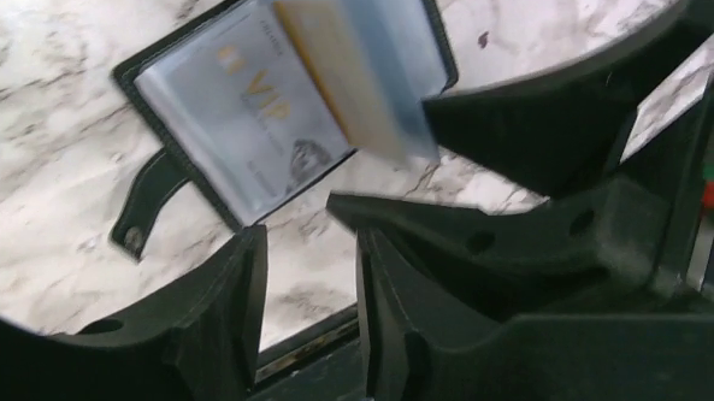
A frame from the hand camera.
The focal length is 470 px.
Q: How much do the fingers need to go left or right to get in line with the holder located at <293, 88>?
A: Left 0.013 metres.
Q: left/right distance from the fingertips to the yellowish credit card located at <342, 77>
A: Right 0.011 metres.
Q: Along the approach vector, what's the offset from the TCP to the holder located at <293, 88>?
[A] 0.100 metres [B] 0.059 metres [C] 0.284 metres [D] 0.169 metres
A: A
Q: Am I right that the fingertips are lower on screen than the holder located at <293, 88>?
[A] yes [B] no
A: A
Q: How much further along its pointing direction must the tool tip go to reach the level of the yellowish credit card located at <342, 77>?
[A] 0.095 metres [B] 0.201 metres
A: A
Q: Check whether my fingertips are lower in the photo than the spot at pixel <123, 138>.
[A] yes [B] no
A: A
